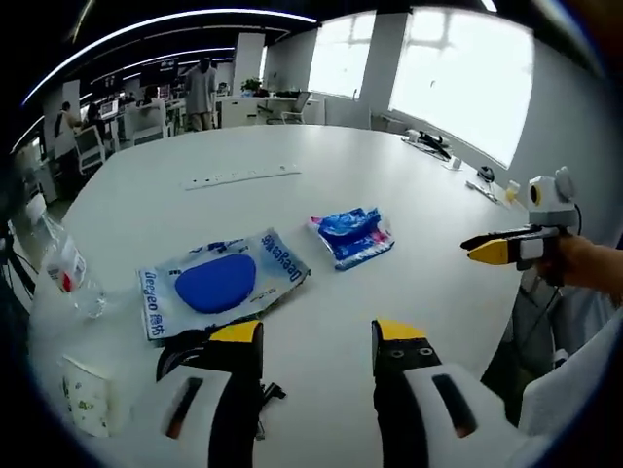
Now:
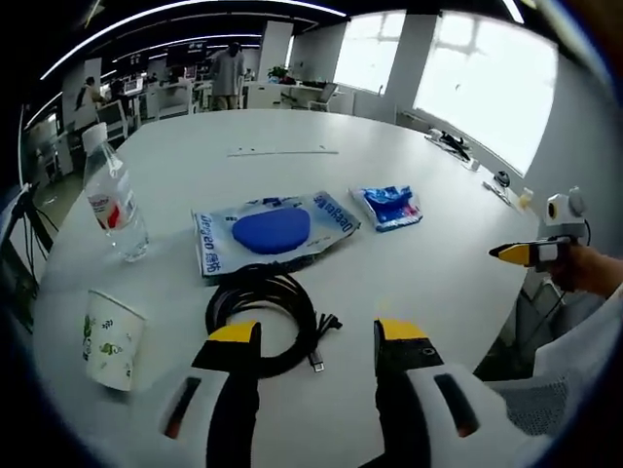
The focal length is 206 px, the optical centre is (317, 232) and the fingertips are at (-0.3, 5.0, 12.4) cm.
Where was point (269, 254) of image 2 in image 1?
[211, 314]
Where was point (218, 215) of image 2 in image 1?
[162, 270]
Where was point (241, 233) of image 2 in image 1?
[184, 290]
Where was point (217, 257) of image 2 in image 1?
[161, 319]
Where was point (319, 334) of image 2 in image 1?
[264, 401]
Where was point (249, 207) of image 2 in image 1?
[193, 256]
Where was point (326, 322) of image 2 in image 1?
[268, 390]
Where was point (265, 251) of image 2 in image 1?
[207, 310]
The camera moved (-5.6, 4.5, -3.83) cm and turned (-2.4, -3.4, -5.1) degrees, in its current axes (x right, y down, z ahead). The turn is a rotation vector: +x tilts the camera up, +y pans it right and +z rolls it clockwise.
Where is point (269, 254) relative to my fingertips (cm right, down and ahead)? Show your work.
Same point in image 1: (211, 314)
Lens distortion: too large to triangulate
Depth by eye ~ 24.0 cm
Right of the camera ~ -5.8 cm
Down from the camera ~ 2.7 cm
Offset = (right, down, depth) - fingertips = (-5.8, 2.7, 24.0) - (-0.3, 5.0, 12.4) = (-5.5, -2.3, 11.6) cm
Between the fingers? no
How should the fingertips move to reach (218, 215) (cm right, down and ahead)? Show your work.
Same point in image 1: (162, 270)
Lens distortion: too large to triangulate
Depth by eye ~ 26.2 cm
Right of the camera ~ -13.8 cm
Down from the camera ~ -2.3 cm
Offset = (right, down, depth) - fingertips = (-13.8, -2.3, 26.2) - (-0.3, 5.0, 12.4) = (-13.5, -7.3, 13.8) cm
Between the fingers? no
